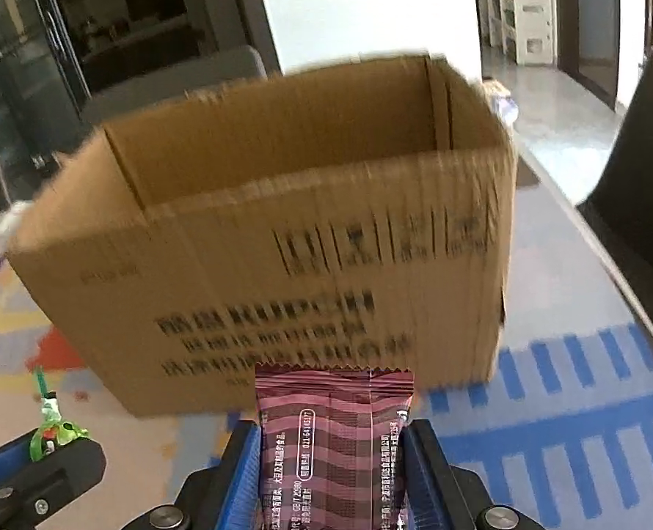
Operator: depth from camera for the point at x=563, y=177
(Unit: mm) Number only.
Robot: 1747
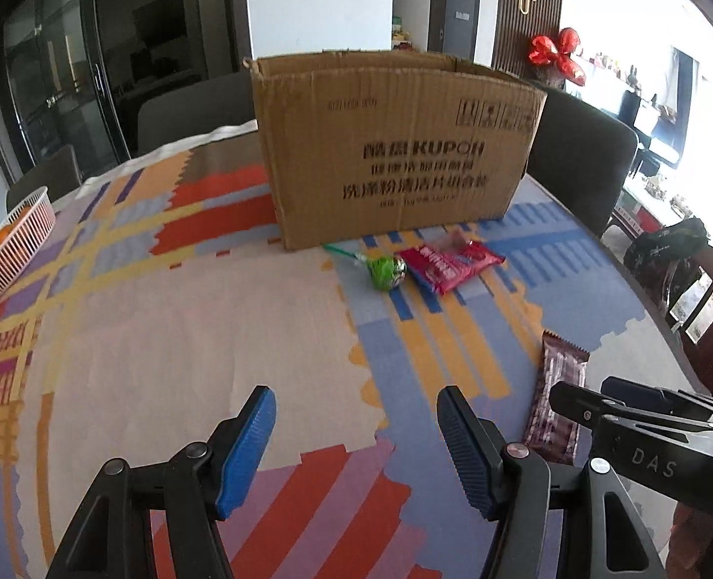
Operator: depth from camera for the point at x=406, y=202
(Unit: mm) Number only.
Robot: 248
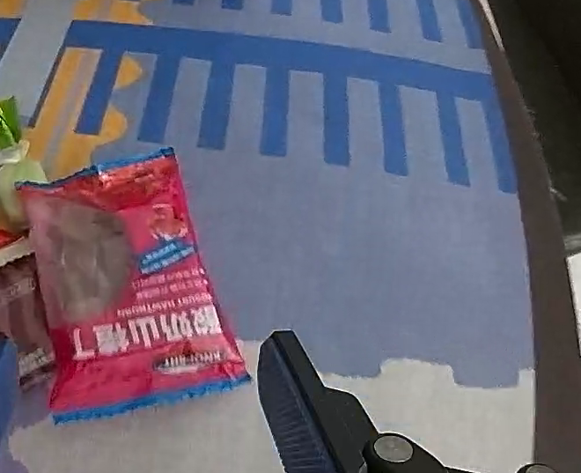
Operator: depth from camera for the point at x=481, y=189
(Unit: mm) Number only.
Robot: 202
